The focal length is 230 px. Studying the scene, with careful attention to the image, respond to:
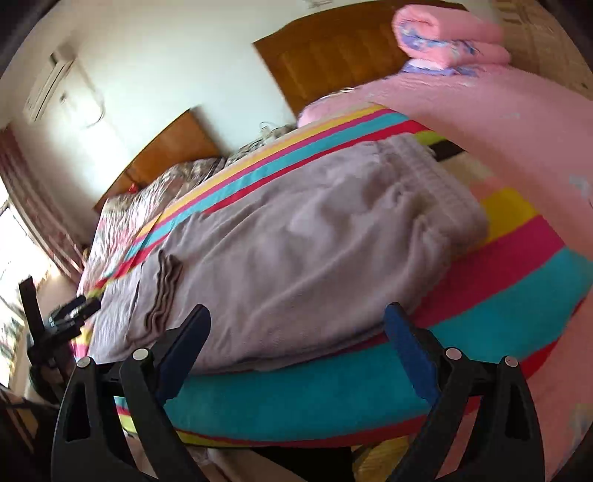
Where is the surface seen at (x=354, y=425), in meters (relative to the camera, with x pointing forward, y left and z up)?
(0.111, -0.036, -0.118)

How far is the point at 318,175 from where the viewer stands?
0.907 feet

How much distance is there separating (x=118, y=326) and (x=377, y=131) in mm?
567

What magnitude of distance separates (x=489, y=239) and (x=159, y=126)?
196.2cm

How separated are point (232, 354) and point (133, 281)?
0.32 meters

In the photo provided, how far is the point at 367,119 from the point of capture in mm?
400

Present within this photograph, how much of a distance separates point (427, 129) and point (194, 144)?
1.65m

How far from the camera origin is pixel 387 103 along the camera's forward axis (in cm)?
71.7

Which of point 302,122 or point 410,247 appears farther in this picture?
point 302,122

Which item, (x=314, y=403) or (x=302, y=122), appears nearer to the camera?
(x=314, y=403)

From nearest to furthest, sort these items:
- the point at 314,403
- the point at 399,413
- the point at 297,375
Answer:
the point at 399,413 → the point at 314,403 → the point at 297,375

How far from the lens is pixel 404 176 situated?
192 millimetres

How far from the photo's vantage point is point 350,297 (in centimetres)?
14.6

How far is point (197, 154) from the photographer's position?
5.027 ft

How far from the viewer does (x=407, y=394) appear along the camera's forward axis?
11.0cm

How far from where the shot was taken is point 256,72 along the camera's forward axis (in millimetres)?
1217

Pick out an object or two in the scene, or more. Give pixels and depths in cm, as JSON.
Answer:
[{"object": "elastic waistband", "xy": [434, 174], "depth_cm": 17.6}]

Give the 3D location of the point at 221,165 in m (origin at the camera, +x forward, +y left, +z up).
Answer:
(1.460, 0.538, 0.546)
